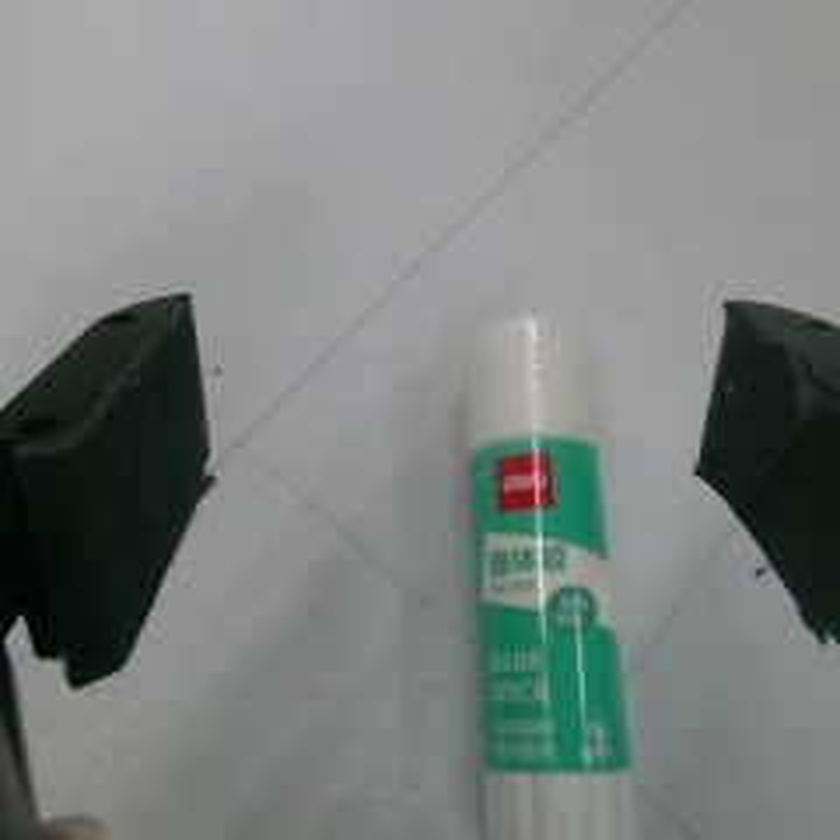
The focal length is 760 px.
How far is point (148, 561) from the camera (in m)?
0.091
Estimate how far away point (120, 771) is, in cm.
14.1
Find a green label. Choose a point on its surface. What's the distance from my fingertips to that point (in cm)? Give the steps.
Where the fingertips would meet: at (439, 387), depth ≈ 10.8 cm
Green label: at (551, 684), depth ≈ 12.4 cm
Ahead = object depth − fingertip depth = 12.4 − 10.8 = 1.6 cm
Right of the fingertips ≈ 1.9 cm
Down from the fingertips ≈ 4.8 cm
Total distance = √(ahead² + right² + down²) = √(1.6² + 1.9² + 4.8²) = 5.4 cm
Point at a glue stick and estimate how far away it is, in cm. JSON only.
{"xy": [558, 792], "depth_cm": 11.9}
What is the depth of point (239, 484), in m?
0.162
